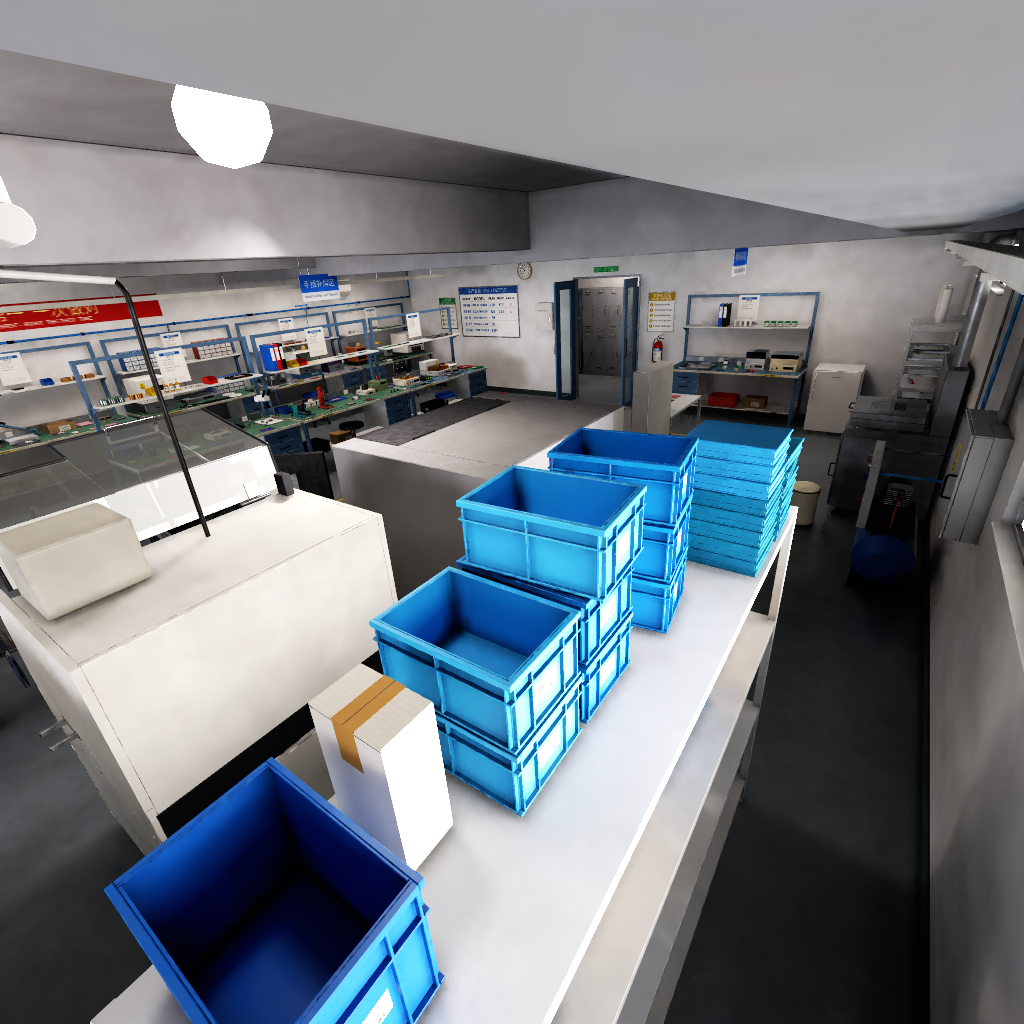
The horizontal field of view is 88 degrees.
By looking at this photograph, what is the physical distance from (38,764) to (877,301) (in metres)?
9.295

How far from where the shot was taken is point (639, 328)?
8.709 metres

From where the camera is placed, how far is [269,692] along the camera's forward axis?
6.235ft

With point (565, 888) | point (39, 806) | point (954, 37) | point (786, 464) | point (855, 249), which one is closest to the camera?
point (954, 37)

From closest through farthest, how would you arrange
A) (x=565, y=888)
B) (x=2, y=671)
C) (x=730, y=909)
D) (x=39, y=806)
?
1. (x=565, y=888)
2. (x=730, y=909)
3. (x=39, y=806)
4. (x=2, y=671)

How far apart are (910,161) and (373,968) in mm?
820

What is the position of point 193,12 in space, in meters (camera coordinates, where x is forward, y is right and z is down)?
(0.085, -0.051, -0.081)

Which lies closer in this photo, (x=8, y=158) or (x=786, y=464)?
(x=786, y=464)

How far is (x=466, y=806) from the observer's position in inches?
35.28

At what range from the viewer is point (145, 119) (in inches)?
79.49

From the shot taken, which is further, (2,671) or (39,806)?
(2,671)

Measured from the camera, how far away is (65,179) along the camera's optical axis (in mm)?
2233

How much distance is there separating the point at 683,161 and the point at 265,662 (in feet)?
6.560

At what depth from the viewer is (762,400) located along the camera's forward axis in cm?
775.2

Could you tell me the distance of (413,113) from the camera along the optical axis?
14.7 cm

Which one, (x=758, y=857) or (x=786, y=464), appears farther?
(x=758, y=857)

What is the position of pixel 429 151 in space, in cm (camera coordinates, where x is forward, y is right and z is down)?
(288.5, -45.3, -198.1)

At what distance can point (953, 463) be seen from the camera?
2.811 meters

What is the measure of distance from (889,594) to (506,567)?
3.983 metres

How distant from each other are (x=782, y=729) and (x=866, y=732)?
0.424 metres

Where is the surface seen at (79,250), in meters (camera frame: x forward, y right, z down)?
(2.317, -1.908, -1.154)

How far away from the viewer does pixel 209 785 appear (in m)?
1.780

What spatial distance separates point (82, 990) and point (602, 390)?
1003.3 centimetres
